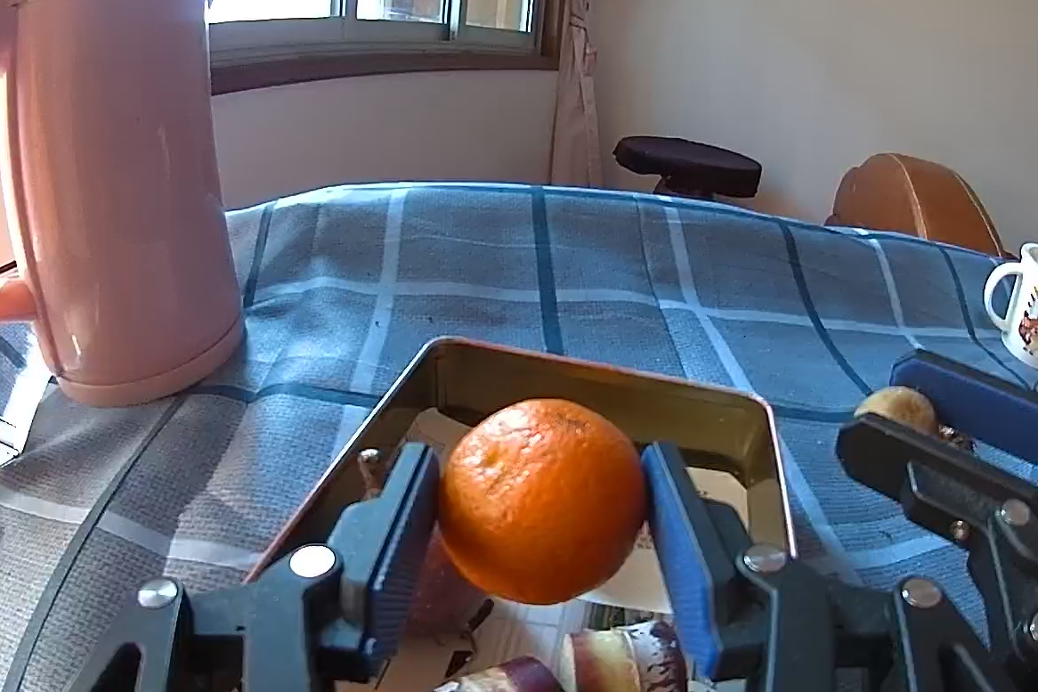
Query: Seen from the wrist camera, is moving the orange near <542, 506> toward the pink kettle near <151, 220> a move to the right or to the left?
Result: left
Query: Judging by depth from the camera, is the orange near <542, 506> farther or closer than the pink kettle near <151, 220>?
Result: closer
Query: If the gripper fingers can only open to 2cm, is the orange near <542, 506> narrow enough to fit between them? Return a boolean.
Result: False
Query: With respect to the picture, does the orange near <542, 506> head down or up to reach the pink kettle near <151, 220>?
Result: up
